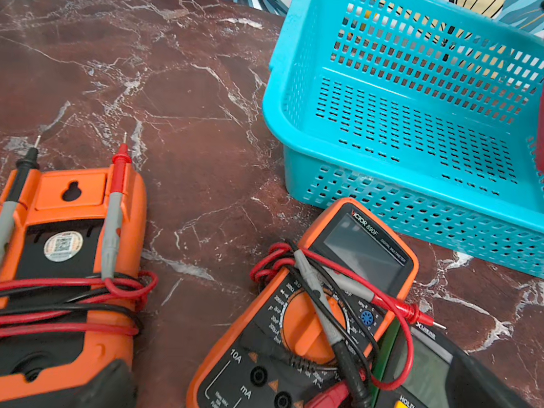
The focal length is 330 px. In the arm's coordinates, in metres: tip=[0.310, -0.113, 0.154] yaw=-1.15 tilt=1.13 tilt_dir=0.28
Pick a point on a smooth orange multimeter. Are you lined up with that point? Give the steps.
Smooth orange multimeter: at (43, 392)
Where the gripper would land if lowered vertically: (234, 406)
Gap right in the picture ≈ -0.092 m
Gap up in the picture ≈ 0.002 m
Picture right, in the arm's axes = (cos(yaw), sin(yaw)) = (cos(-1.15), sin(-1.15)) = (0.408, -0.913)
Picture up, in the arm's axes = (-sin(yaw), cos(yaw)) = (0.913, 0.408)
Move = gap right × picture right + gap up × picture up = -0.092 × (0.408, -0.913) + 0.002 × (0.913, 0.408) = (-0.036, 0.085) m
Target = tip + move = (0.310, -0.113) + (-0.036, 0.085) = (0.274, -0.028) m
Length of the move = √((-0.036)² + 0.085²) = 0.092 m
Lined up (within 0.02 m)? 0.092 ≥ 0.02, so no
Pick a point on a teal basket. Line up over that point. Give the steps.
Teal basket: at (401, 102)
Where the gripper would land if lowered vertically: (234, 406)
Gap right in the picture ≈ 0.184 m
Gap up in the picture ≈ 0.312 m
Picture right, in the arm's axes = (cos(yaw), sin(yaw)) = (cos(-1.15), sin(-1.15)) = (0.408, -0.913)
Picture up, in the arm's axes = (-sin(yaw), cos(yaw)) = (0.913, 0.408)
Move = gap right × picture right + gap up × picture up = 0.184 × (0.408, -0.913) + 0.312 × (0.913, 0.408) = (0.360, -0.041) m
Target = tip + move = (0.310, -0.113) + (0.360, -0.041) = (0.670, -0.154) m
Length of the move = √(0.360² + (-0.041)²) = 0.362 m
Lined up to begin with (within 0.02 m)? 0.362 ≥ 0.02, so no
